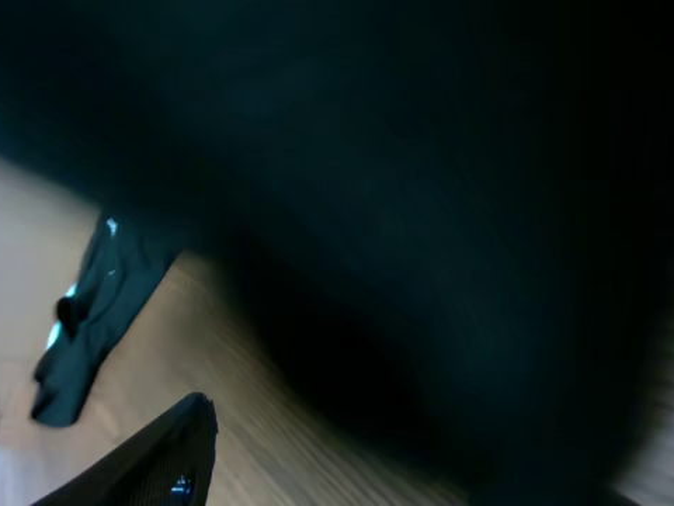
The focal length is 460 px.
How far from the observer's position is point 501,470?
0.072 m

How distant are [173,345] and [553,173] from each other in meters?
0.357

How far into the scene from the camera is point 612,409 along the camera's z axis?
0.171 metres

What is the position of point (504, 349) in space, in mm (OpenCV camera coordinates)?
(78, 44, 210)

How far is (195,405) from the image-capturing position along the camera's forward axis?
8.5 centimetres

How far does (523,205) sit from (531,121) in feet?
0.146

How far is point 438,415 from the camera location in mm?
221

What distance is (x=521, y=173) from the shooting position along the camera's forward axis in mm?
231

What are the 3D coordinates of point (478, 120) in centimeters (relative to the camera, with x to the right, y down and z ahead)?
(7.5, -7.1, 24.1)

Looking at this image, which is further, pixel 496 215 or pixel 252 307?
pixel 252 307

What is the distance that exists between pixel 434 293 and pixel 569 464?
98mm

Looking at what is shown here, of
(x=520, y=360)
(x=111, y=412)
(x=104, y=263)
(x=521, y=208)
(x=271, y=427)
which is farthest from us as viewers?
(x=104, y=263)

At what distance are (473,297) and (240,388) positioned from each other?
0.191 m

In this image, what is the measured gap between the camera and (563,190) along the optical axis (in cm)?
21.7

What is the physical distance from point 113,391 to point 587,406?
47.0 centimetres

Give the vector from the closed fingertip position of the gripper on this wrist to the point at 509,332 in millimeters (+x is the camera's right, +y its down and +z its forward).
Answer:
(81, 2, 117)

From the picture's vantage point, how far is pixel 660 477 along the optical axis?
15.5cm

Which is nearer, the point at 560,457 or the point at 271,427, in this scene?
the point at 560,457

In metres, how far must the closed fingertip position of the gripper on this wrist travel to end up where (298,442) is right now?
0.198

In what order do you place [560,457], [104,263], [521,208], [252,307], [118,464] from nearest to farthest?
1. [118,464]
2. [560,457]
3. [521,208]
4. [252,307]
5. [104,263]

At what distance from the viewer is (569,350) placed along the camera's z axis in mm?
189

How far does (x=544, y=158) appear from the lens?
22.6 centimetres

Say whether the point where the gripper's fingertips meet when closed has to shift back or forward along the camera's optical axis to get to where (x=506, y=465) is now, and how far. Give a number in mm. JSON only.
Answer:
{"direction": "back", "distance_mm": 25}

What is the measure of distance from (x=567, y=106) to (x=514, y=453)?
20.7cm

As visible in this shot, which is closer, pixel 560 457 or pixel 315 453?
pixel 560 457

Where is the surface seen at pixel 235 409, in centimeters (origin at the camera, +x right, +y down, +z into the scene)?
(-7.3, 11.3, 32.9)

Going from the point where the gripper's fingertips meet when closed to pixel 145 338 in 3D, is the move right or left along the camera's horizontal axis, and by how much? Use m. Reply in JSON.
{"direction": "left", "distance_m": 0.203}
